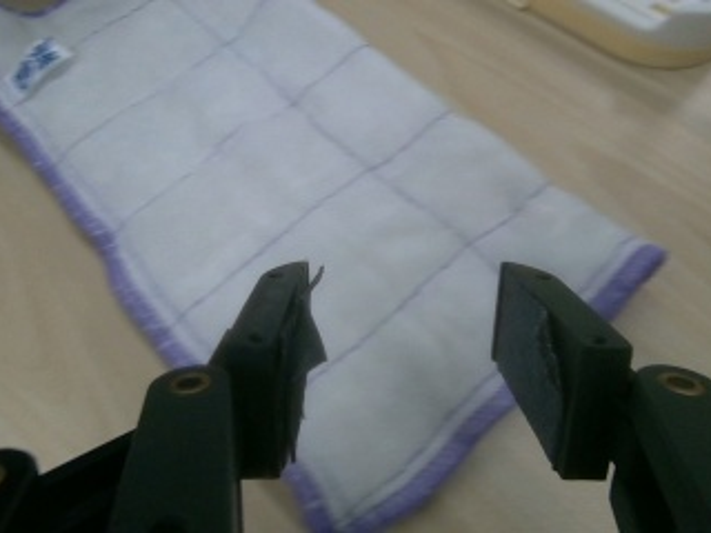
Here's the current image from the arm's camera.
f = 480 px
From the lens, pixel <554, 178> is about 7.0 inches away.
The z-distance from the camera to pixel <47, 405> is 6.2 inches.
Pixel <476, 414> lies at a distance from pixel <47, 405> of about 5.4 inches.
